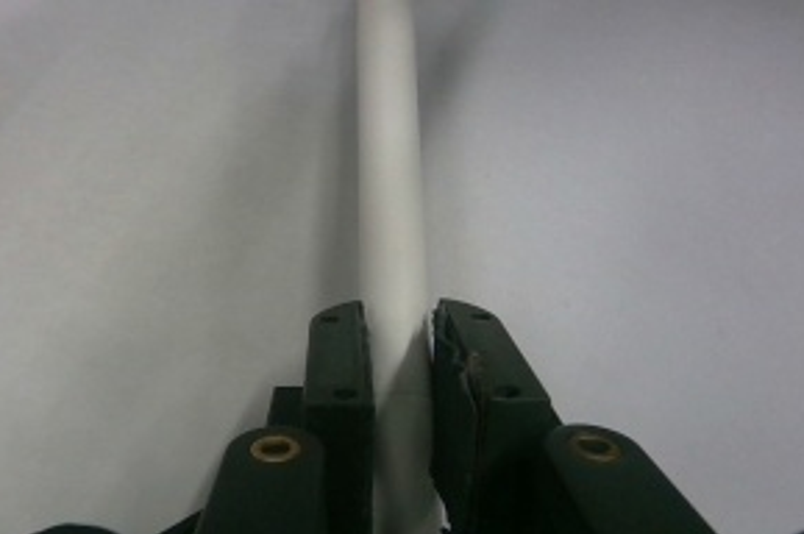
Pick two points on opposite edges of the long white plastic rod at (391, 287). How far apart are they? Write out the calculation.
Actual span ≈ 1.0 cm
Edge pixels: (361, 289), (428, 285)
Apparent span = √((428 − 361)² + (289 − 285)²) = 67 px
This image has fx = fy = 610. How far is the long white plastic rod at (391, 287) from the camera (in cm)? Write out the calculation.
Distance = focal length × actual span / apparent span = 610 × 1.0 / 67 = 9.1 cm
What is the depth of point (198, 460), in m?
0.122
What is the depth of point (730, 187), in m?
0.154
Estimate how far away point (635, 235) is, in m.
0.147
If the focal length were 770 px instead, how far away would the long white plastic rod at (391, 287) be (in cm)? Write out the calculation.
Distance = focal length × actual span / apparent span = 770 × 1.0 / 67 = 11.5 cm
